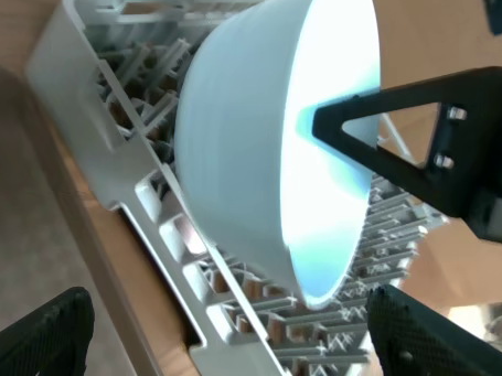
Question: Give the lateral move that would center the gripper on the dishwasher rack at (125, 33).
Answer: left: 0.113 m

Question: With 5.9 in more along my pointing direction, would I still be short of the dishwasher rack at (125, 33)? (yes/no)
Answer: yes

